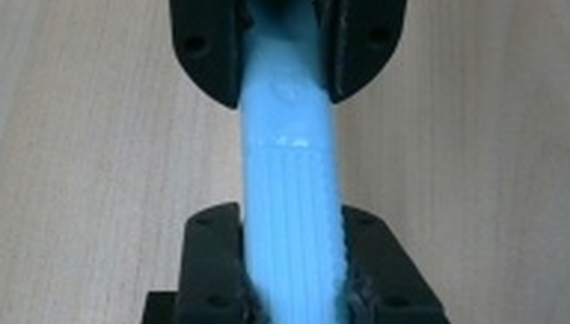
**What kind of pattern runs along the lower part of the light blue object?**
Parallel lengthwise ridges

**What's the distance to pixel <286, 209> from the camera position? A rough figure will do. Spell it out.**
Eight centimetres

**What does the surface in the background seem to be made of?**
It seems to be made of light wood or a wood-look laminate.

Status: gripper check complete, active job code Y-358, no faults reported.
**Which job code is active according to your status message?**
Y-358

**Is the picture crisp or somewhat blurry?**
Somewhat blurry

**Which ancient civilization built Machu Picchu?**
The Inca

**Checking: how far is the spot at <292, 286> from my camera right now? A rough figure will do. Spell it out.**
Eight centimetres

